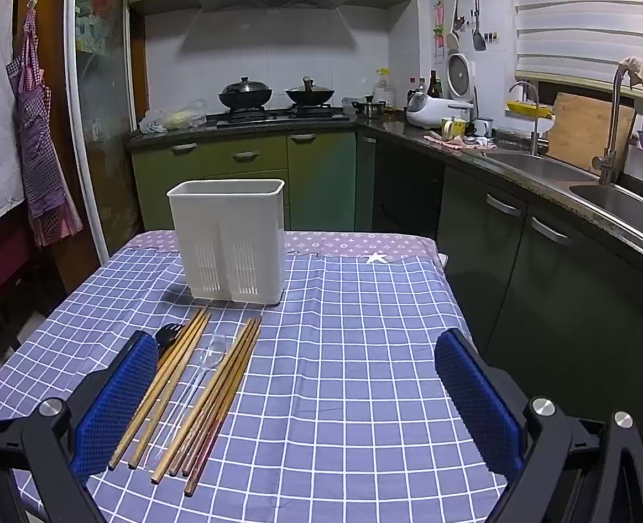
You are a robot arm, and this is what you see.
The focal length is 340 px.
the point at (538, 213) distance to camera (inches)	27.1
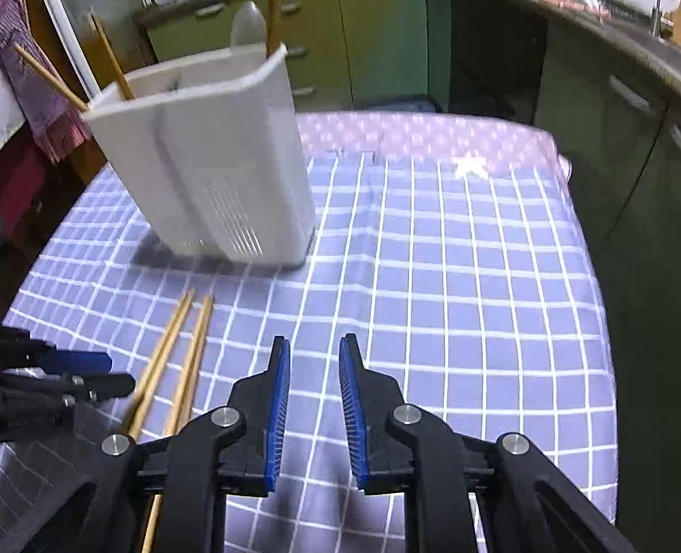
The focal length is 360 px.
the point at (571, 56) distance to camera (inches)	22.2
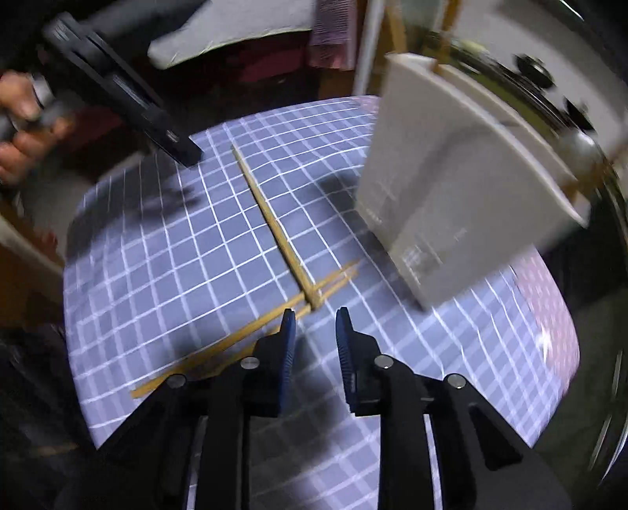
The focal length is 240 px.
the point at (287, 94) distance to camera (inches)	48.0
